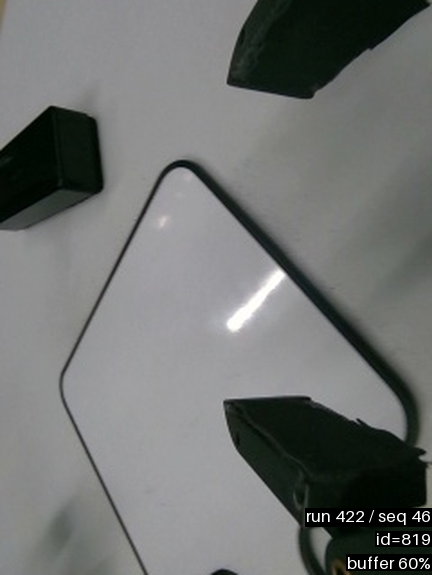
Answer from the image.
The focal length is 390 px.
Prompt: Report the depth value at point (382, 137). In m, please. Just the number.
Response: 0.130

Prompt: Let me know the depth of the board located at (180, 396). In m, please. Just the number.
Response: 0.202

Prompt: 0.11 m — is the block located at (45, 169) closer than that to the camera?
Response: nope

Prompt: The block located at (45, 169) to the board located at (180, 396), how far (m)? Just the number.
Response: 0.153

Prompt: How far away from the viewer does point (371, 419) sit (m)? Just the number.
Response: 0.137

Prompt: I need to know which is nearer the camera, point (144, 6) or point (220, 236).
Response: point (220, 236)

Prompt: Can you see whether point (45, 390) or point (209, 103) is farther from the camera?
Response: point (45, 390)

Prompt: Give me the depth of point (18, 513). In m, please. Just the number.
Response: 0.382

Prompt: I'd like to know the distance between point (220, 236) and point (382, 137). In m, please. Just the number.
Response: 0.076

